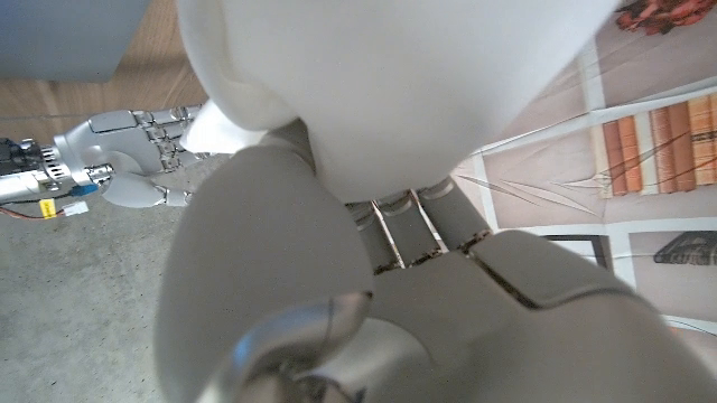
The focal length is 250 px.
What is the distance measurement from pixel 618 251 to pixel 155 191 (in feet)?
2.261

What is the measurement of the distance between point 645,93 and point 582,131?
0.224ft

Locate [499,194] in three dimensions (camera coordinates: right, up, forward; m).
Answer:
(0.279, 0.025, 0.476)

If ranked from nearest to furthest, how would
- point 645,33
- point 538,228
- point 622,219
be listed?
point 645,33 < point 622,219 < point 538,228

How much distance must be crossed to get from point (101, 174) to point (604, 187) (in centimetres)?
70.7

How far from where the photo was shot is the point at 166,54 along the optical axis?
367 millimetres

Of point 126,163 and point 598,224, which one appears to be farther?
point 598,224

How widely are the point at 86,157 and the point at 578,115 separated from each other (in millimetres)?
683

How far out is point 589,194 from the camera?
38.2 cm

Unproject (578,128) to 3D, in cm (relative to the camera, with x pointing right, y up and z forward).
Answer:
(33.5, 10.9, 37.0)

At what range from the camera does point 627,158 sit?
13.50 inches

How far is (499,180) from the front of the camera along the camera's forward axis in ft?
1.541

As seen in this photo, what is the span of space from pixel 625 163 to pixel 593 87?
107 mm

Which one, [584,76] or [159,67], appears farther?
[159,67]

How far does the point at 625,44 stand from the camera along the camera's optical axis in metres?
0.316

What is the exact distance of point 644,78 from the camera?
1.029 feet

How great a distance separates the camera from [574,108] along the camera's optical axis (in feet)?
1.204

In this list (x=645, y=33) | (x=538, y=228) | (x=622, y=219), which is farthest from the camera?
(x=538, y=228)

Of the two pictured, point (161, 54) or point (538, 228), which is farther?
point (538, 228)

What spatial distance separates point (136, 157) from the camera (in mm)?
346

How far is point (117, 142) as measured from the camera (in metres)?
0.335

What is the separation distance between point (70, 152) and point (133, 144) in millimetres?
67

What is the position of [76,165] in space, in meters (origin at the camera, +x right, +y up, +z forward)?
(-0.357, 0.051, 0.322)
